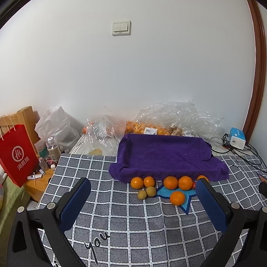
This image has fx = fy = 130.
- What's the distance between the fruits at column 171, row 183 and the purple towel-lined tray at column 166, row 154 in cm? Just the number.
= 15.4
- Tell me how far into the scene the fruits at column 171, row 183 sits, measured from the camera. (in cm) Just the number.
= 31.0
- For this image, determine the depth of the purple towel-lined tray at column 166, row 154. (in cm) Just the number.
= 45.1
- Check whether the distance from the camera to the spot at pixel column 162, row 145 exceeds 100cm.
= no
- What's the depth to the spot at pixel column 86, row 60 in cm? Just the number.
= 54.2
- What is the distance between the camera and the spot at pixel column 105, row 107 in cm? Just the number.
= 65.4
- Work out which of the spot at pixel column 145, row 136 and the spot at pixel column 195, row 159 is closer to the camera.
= spot at pixel column 195, row 159
